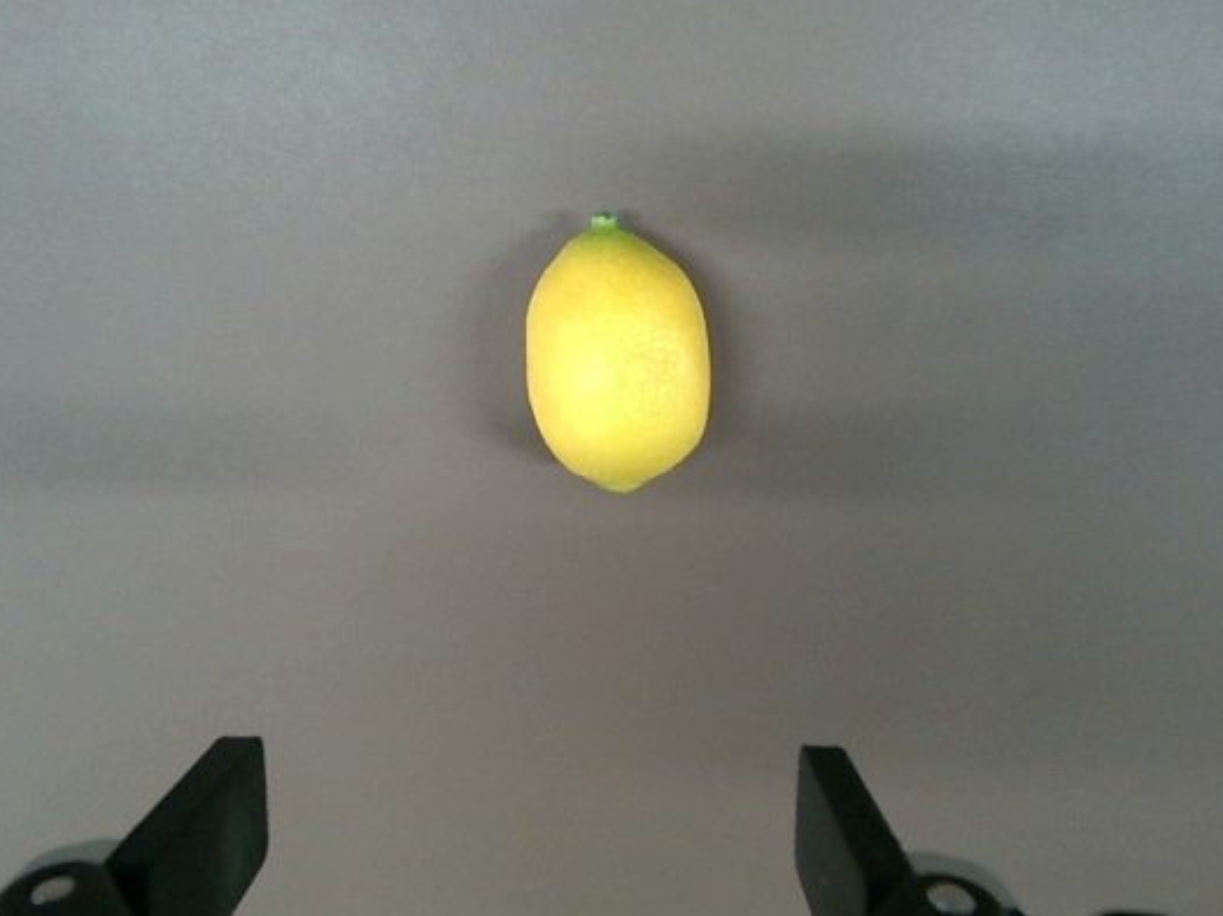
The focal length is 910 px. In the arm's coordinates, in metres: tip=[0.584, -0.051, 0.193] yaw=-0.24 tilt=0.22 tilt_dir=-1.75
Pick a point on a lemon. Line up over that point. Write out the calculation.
Lemon: at (616, 322)
Going straight down, the gripper lands at: (555, 450)
Offset right in the image ~ 0.021 m
Offset up in the image ~ 0.060 m
Image right, in the arm's axes = (cos(yaw), sin(yaw)) = (cos(-0.24), sin(-0.24)) = (0.971, -0.238)
Image up, in the arm's axes = (-sin(yaw), cos(yaw)) = (0.238, 0.971)
Move = offset right * image right + offset up * image up = 0.021 * (0.971, -0.238) + 0.060 * (0.238, 0.971) = (0.035, 0.053) m
New position = tip + move = (0.584, -0.051) + (0.035, 0.053) = (0.619, 0.002) m
Length of the move = sqrt(0.035**2 + 0.053**2) = 0.064 m
Lined up to begin with (within 0.02 m)? 0.064 >= 0.02, so no
